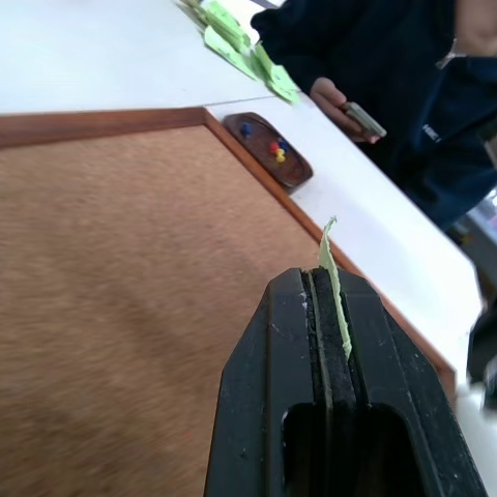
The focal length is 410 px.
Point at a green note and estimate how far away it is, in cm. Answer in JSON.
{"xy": [214, 40], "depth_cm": 52.2}
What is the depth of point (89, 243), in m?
0.172
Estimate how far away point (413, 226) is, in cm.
69.0
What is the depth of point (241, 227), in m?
0.263
